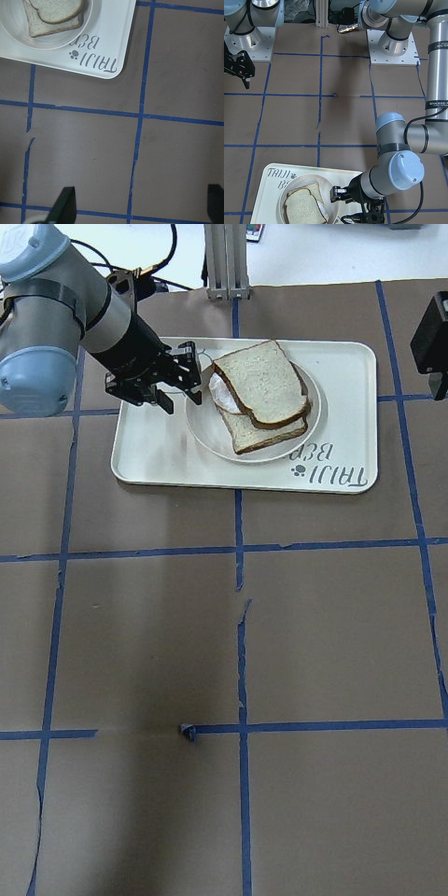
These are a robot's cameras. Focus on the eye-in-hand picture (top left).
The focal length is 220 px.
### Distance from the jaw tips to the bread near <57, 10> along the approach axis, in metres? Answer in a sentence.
In the pointing direction, the distance still to close between the jaws and the bread near <57, 10> is 0.302 metres.

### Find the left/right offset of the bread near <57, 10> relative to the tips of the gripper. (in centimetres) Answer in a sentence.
Laterally, the bread near <57, 10> lies away from the gripper tips by 14.9 centimetres to the left.

